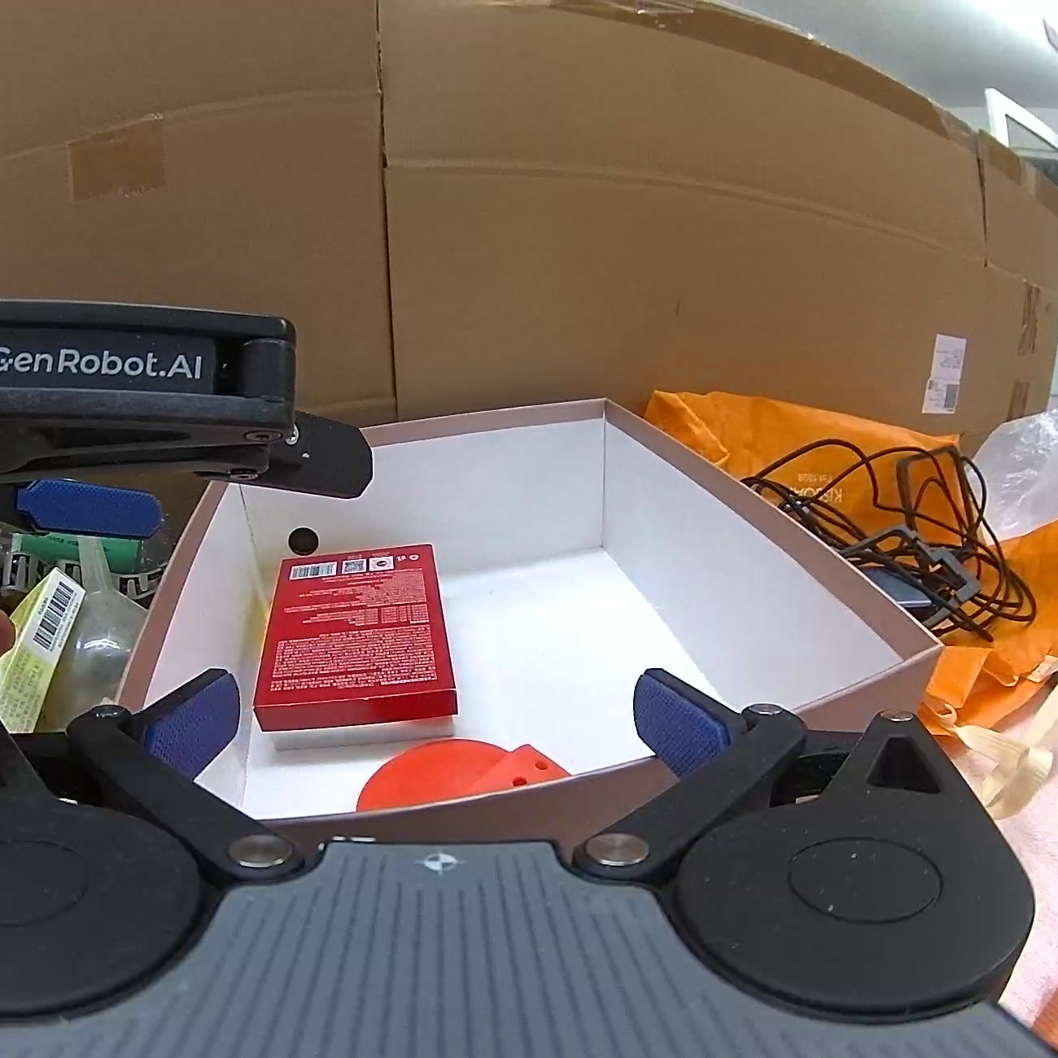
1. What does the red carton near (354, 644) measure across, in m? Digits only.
0.100
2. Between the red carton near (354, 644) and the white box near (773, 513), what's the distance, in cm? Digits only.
21.8
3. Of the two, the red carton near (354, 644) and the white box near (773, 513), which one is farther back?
red carton
